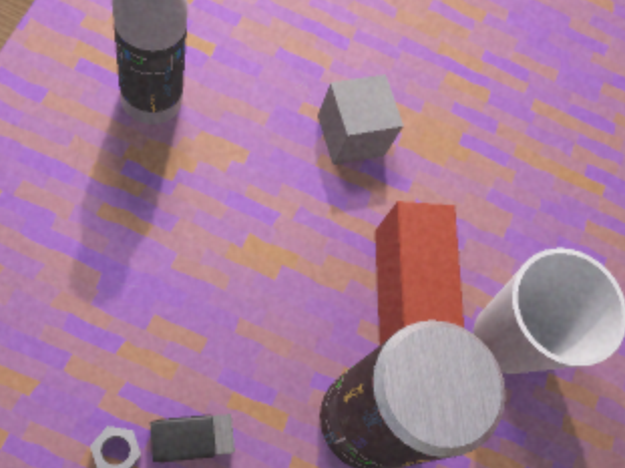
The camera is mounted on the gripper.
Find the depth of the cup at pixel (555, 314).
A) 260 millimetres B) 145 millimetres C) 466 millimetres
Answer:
C
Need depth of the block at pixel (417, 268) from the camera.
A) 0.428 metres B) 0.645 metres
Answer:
A
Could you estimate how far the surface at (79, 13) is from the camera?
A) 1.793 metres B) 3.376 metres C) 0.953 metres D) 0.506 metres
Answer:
D
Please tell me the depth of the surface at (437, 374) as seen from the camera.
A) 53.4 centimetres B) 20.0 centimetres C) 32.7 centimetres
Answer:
C
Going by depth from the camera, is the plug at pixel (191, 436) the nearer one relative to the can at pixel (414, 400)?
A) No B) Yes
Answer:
A
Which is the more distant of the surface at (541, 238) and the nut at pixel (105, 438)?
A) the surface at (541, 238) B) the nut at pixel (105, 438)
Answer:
A
